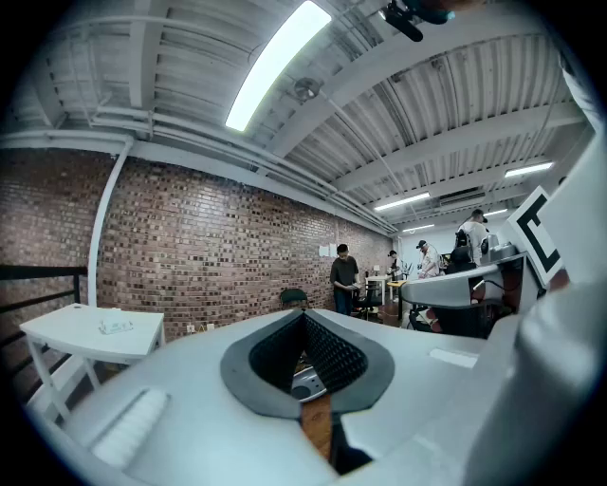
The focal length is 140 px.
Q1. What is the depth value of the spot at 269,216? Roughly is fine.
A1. 7 feet.

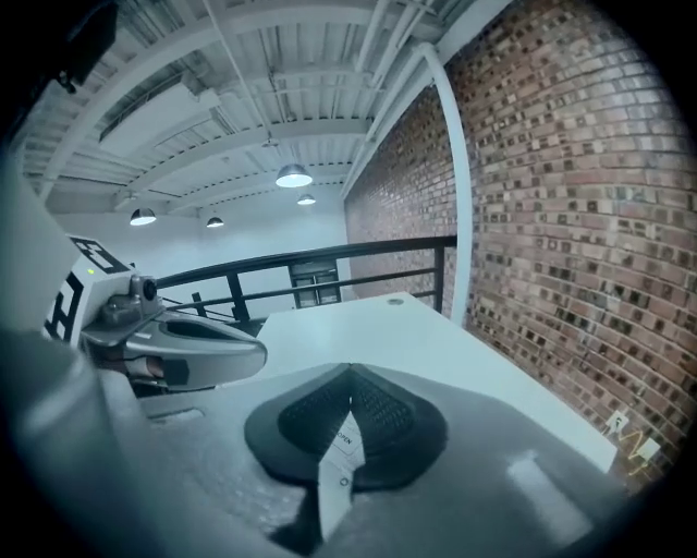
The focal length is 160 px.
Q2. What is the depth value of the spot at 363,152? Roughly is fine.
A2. 8 feet.

